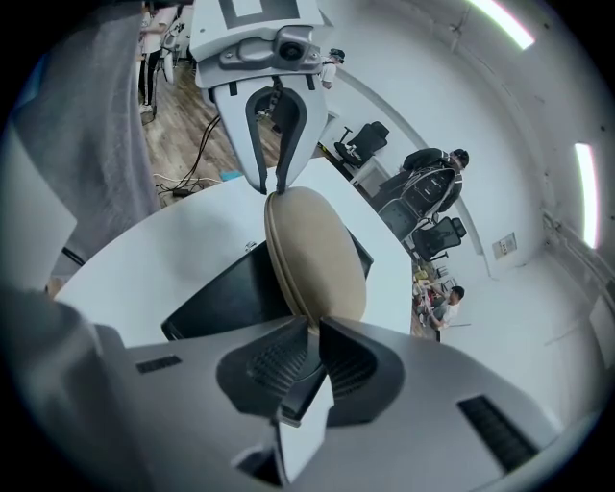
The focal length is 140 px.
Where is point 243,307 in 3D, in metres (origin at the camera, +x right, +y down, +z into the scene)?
(-0.061, 0.056, 0.118)

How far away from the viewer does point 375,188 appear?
8.789ft

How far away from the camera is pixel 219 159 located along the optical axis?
120.6cm

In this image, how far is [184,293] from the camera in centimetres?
13.8

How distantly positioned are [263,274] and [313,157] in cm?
277.0

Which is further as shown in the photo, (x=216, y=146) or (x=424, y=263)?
(x=424, y=263)

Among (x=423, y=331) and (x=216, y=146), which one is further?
(x=423, y=331)

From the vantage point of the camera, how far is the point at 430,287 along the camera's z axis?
254.5 centimetres

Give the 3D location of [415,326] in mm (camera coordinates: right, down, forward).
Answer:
(1724, 1359, 1919)

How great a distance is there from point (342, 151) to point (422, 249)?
2.11m

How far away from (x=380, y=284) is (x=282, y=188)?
1.240 ft

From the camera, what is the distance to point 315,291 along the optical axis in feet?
0.36

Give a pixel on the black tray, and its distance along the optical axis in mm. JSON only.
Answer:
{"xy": [215, 293], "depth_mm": 109}

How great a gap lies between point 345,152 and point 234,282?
8.882 feet

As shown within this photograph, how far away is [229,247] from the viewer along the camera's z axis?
0.19 m

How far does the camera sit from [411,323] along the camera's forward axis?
187.9 cm

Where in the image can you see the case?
(317,250)

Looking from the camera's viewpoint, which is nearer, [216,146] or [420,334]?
[216,146]

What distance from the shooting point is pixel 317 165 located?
497 mm
